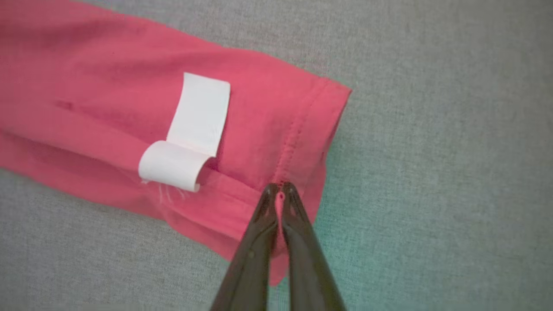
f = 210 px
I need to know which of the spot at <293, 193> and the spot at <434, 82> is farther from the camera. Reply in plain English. The spot at <434, 82> is deeper.
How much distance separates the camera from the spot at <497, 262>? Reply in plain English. The depth is 124 mm.
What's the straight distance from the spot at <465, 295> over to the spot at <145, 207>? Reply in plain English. About 201 mm.
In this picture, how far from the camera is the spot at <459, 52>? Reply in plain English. Roughly 140 mm.
